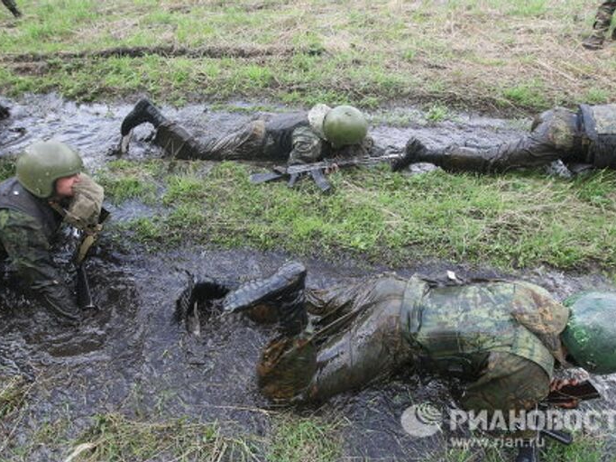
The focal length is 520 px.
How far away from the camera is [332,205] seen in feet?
17.4

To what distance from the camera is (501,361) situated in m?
2.83

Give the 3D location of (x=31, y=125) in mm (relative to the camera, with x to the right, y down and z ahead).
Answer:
(-3758, -1426, 6989)

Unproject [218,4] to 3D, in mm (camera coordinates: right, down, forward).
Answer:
(-1909, -4850, 11014)

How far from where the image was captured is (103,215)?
15.0 ft

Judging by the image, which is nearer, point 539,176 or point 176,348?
point 176,348

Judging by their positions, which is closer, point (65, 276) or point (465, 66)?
point (65, 276)

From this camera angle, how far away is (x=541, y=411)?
3.24 metres

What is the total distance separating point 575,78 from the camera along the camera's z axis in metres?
7.82

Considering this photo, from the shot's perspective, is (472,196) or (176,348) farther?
(472,196)

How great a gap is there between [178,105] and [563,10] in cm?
786

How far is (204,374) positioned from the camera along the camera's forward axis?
3681 millimetres

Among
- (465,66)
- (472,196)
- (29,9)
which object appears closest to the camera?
(472,196)

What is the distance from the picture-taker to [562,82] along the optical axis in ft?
25.3

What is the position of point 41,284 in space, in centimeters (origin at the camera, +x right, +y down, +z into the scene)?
(-198, 40, 383)

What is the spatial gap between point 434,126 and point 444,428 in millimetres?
4516

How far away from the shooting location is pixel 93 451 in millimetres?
3149

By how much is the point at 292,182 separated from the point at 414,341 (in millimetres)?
2847

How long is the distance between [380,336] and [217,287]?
141 centimetres

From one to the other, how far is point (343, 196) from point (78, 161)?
8.49 feet

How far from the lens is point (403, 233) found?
4.93 m

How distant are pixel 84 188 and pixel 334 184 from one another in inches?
101

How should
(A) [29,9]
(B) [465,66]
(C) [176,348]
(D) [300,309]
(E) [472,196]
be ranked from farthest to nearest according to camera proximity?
(A) [29,9]
(B) [465,66]
(E) [472,196]
(C) [176,348]
(D) [300,309]
